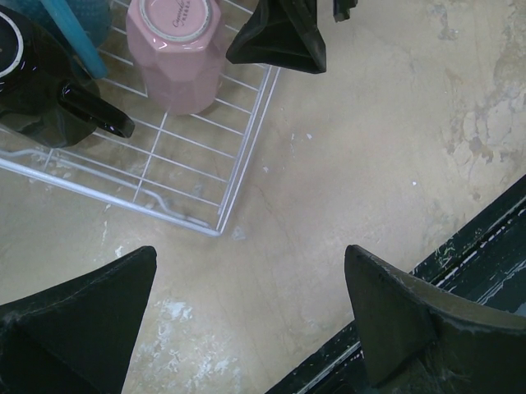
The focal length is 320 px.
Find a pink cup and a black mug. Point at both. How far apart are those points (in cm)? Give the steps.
Pink cup: at (176, 37), depth ≈ 22.0 cm
Black mug: at (52, 103), depth ≈ 22.6 cm
Offset in the image plane ≈ 10.1 cm
Depth offset = 22.6 - 22.0 = 0.6 cm
Distance = √(offset in the image plane² + depth offset²) = √(10.1² + 0.6²) = 10.1 cm
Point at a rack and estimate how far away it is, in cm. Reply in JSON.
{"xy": [177, 172], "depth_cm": 36.8}
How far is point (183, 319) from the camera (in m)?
0.365
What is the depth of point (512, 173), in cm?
48.5
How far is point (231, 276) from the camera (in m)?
0.379
